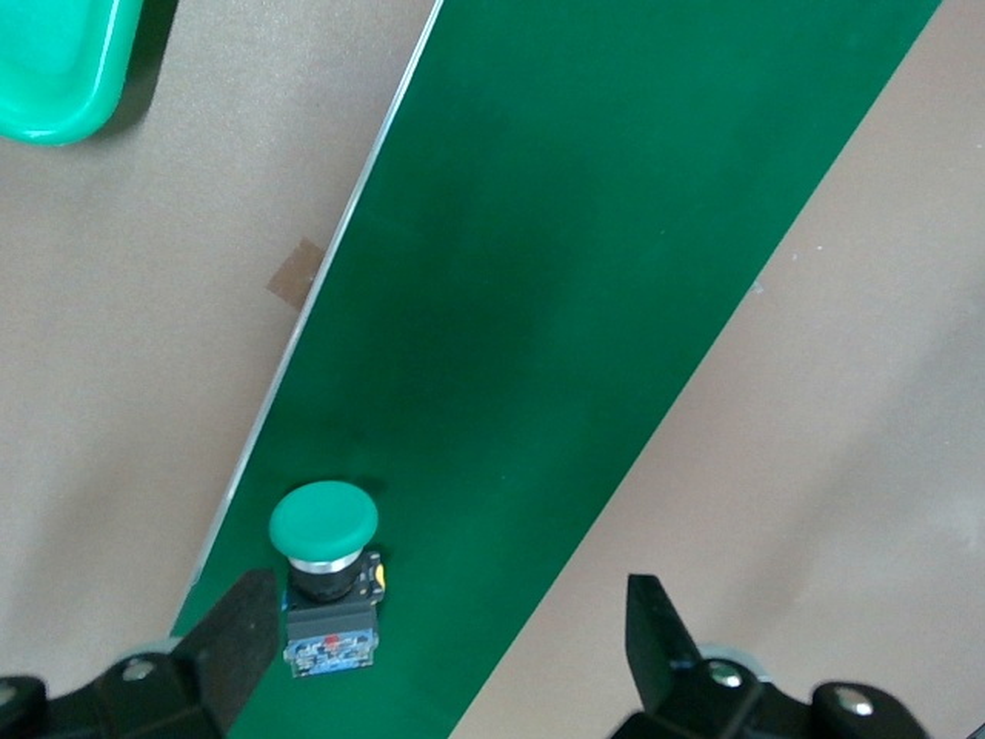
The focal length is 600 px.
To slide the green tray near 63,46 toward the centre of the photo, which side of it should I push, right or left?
Left
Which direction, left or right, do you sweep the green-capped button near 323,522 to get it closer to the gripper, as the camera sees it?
Right
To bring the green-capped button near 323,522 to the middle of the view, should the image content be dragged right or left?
Right
